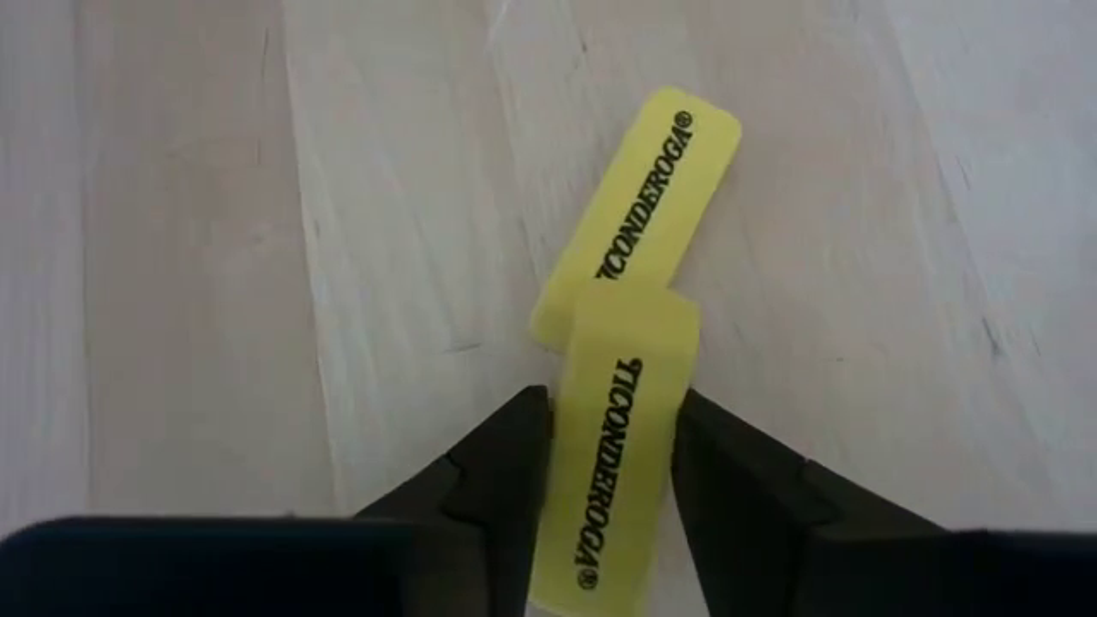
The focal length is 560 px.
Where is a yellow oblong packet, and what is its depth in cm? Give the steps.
Location: (679, 144)
Endpoints: (590, 204), (682, 253)
Span in the image = √((682 − 590)² + (253 − 204)²) = 104 px
Actual span ≈ 2.0 cm
Depth = focal length × actual span ÷ span in the image = 560 × 2.0 ÷ 104 = 10.8 cm
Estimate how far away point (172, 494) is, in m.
0.107
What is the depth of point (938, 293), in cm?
11.7
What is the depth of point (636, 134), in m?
0.111
